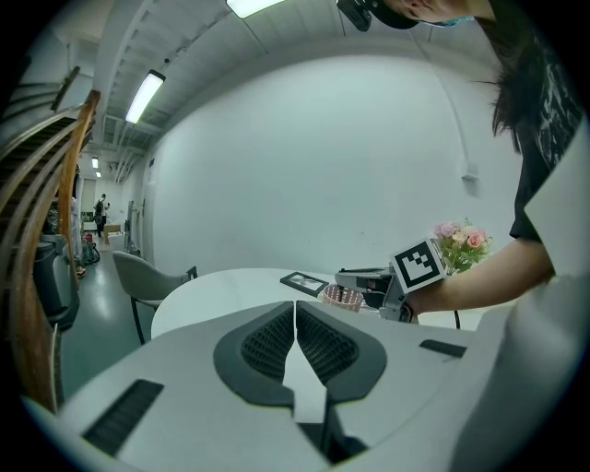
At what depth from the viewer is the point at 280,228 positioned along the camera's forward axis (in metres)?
0.745

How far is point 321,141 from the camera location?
648 mm

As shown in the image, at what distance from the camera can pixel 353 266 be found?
61.4 centimetres

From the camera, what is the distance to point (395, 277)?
7.40 inches

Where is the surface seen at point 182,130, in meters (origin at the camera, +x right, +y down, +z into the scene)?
(-1.460, -1.346, 1.251)

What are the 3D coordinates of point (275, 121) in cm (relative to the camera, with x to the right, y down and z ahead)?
(-13.3, -72.8, 74.7)

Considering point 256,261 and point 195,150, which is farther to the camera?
point 195,150

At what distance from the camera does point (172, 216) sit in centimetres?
126.7

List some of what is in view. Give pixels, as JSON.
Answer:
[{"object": "holder", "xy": [343, 298]}]

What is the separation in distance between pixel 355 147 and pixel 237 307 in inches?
32.07

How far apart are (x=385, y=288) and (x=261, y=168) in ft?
2.774

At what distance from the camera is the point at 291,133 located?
2.326 feet

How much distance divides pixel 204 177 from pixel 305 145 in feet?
2.943

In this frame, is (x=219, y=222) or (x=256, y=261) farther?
(x=219, y=222)

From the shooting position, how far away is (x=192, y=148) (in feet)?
3.660

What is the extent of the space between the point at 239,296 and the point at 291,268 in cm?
36.4

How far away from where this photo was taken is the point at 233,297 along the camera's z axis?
15.27 inches

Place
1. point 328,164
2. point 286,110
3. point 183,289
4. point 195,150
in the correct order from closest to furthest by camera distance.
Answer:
point 183,289, point 328,164, point 286,110, point 195,150
